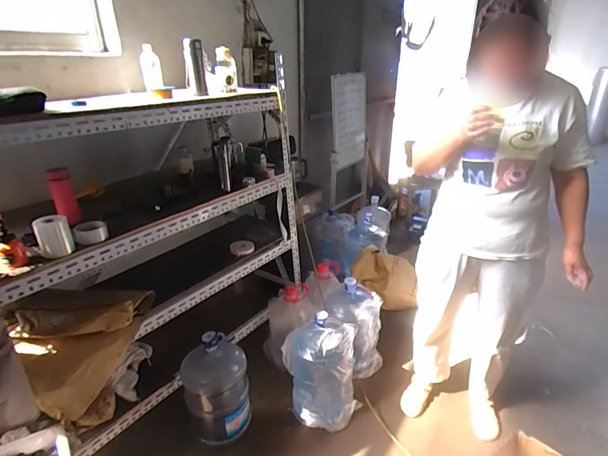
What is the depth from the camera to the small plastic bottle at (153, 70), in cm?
147.6
